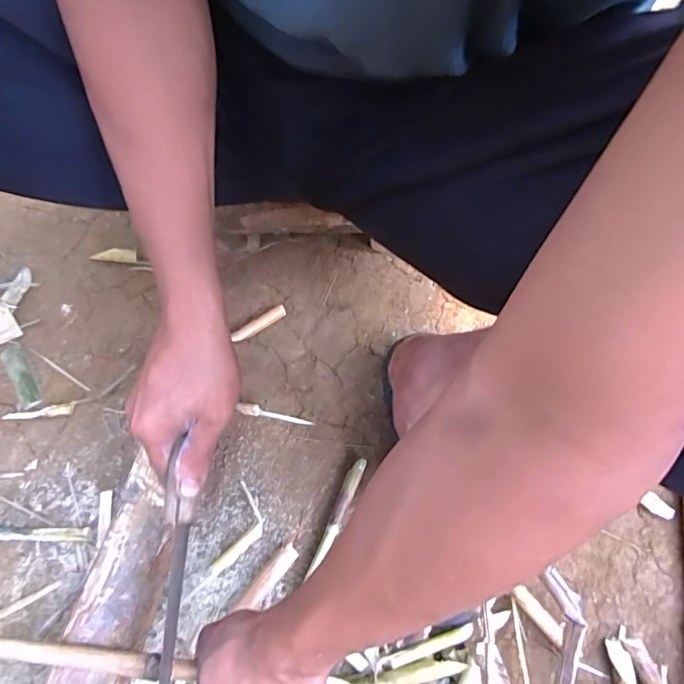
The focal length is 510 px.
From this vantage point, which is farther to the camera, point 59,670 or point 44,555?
point 44,555

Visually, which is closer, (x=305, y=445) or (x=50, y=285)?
(x=305, y=445)

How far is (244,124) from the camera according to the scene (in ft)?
1.265

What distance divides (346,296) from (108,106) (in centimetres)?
34.4

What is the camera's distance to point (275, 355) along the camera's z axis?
574mm

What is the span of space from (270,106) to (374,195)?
0.308ft

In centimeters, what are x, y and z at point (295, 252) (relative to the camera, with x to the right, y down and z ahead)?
(-5.8, -11.0, 64.5)

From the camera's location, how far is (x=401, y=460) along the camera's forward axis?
0.236m

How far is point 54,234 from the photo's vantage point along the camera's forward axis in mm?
630

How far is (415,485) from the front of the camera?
21.5 centimetres

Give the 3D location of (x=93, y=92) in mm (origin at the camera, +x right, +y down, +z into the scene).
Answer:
(-151, -151, 317)

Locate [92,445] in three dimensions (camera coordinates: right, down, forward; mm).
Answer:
(-262, 109, 516)

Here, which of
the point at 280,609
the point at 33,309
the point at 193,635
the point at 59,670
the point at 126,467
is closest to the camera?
the point at 280,609

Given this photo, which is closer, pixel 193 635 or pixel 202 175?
pixel 202 175

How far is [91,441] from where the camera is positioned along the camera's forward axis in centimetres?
51.8

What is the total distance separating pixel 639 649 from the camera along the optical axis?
45.0 cm

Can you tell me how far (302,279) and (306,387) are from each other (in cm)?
14.3

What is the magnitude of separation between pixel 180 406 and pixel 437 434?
184 millimetres

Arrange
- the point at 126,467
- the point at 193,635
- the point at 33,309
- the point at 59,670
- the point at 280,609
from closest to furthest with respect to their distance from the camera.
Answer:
1. the point at 280,609
2. the point at 59,670
3. the point at 193,635
4. the point at 126,467
5. the point at 33,309

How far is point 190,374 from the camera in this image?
32.8cm

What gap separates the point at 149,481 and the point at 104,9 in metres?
0.343

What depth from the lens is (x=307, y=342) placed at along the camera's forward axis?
0.581 metres

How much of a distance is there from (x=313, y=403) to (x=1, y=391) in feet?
1.136
